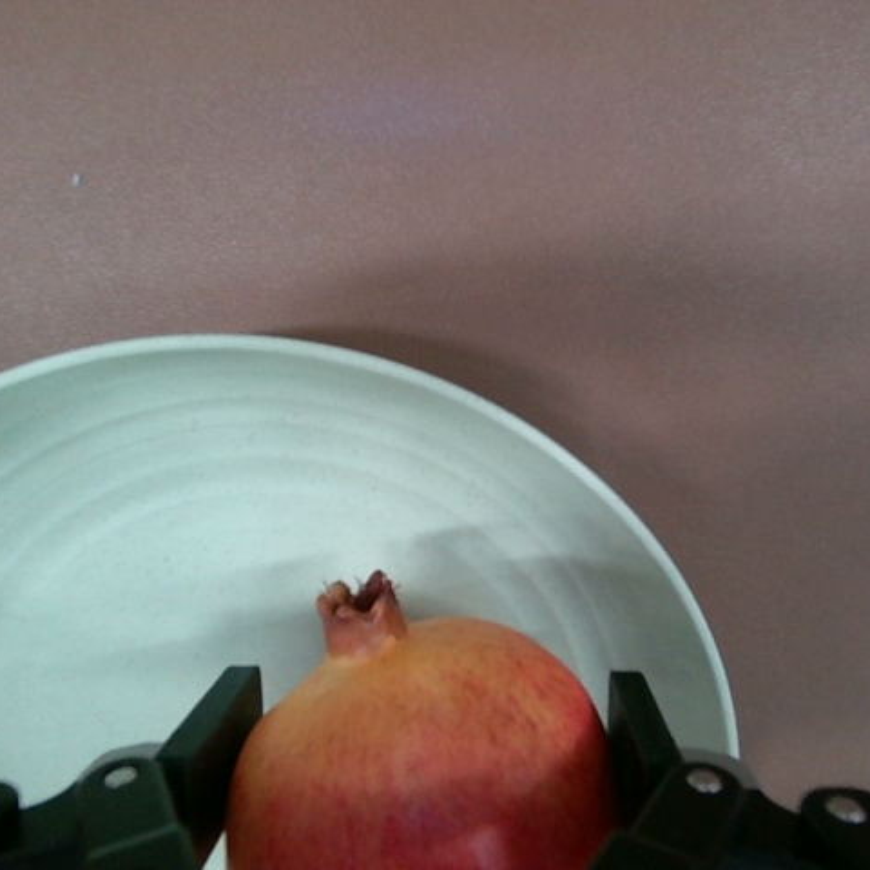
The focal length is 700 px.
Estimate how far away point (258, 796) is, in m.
0.113
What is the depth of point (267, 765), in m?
0.116
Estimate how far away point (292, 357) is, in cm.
14.1
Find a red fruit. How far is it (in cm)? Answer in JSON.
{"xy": [443, 744], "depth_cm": 11.1}
